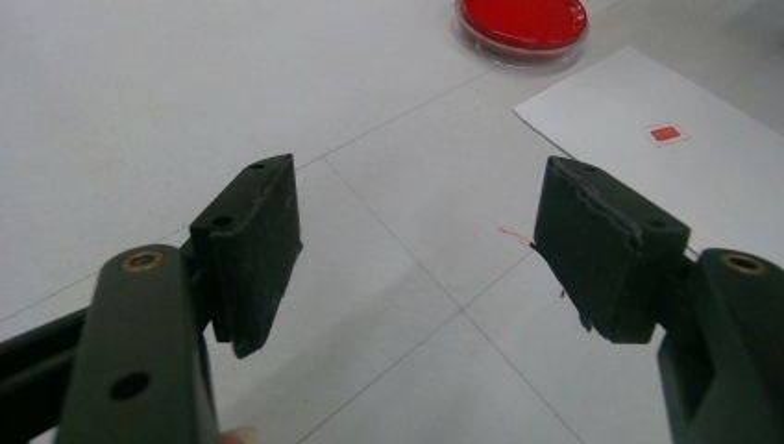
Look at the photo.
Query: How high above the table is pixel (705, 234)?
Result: Pixel (705, 234) is 0 mm above the table.
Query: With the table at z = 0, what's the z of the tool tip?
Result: The tool tip's height over the table is 51 mm.
